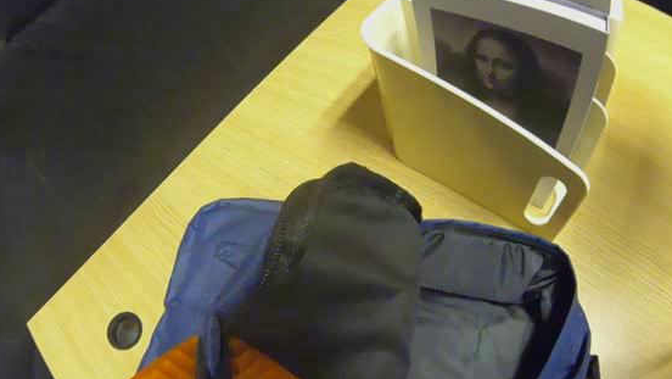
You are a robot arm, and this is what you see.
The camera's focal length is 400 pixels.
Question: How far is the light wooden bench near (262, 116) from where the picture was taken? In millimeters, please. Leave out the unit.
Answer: 560

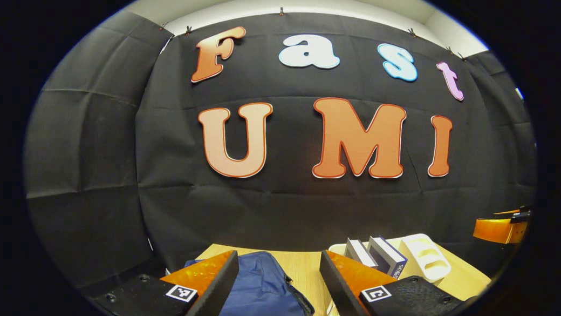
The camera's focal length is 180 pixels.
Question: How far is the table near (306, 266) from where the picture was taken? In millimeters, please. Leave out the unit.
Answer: 570

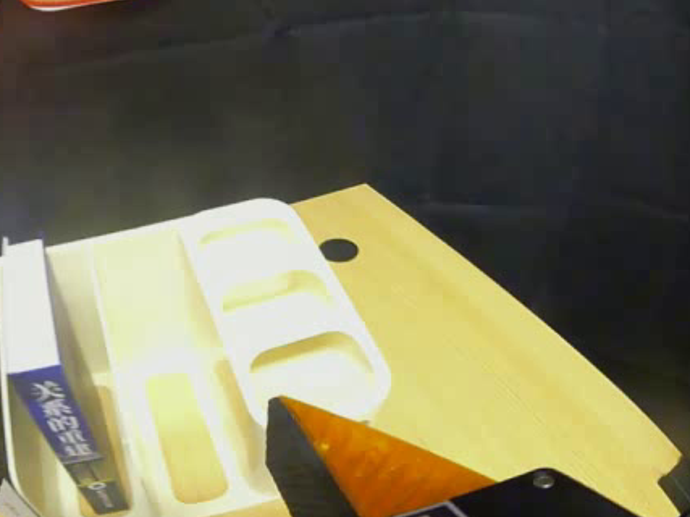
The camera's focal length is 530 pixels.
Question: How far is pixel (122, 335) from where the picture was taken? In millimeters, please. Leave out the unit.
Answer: 467

